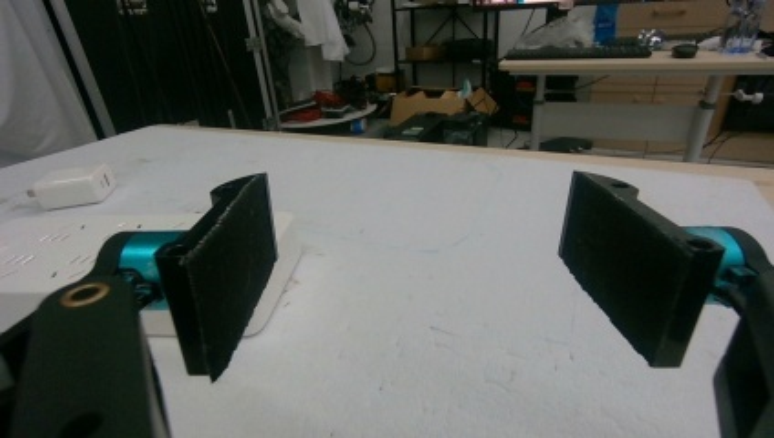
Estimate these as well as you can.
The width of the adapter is 3.8 centimeters.
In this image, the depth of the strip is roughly 24.1 centimeters.
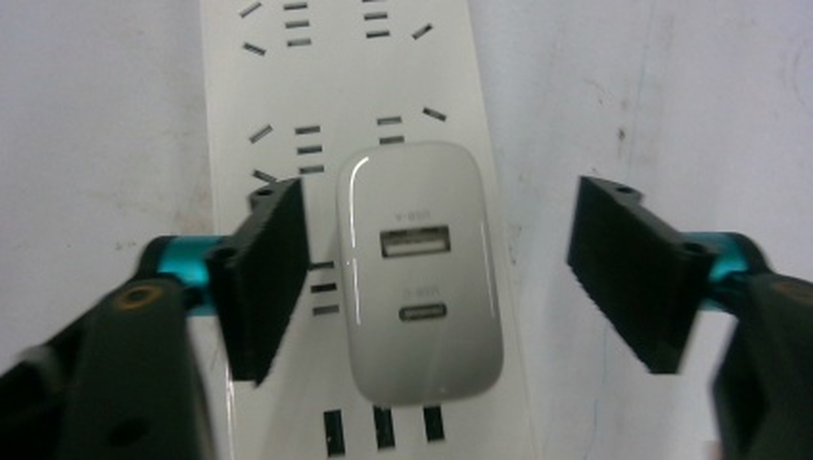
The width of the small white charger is 2.8 centimeters.
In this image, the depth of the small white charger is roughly 7.5 centimeters.
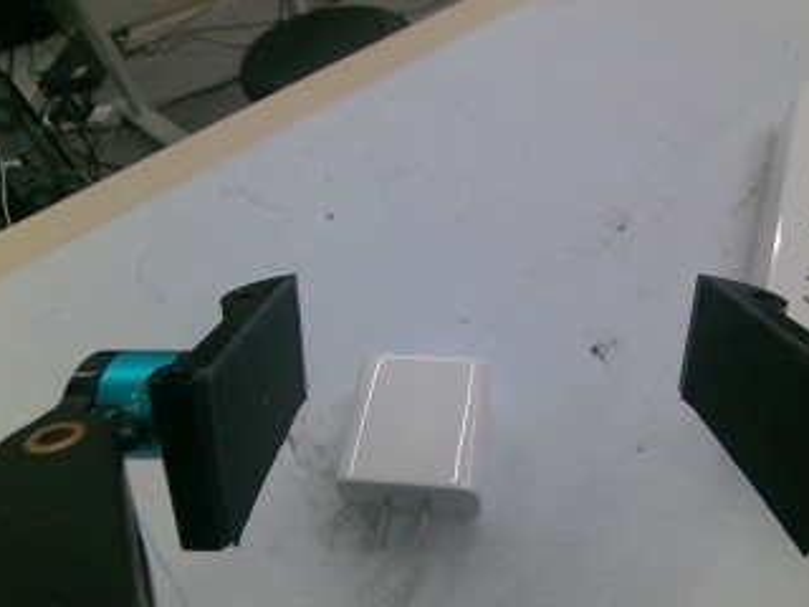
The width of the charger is 4.4 centimeters.
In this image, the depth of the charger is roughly 17.9 centimeters.
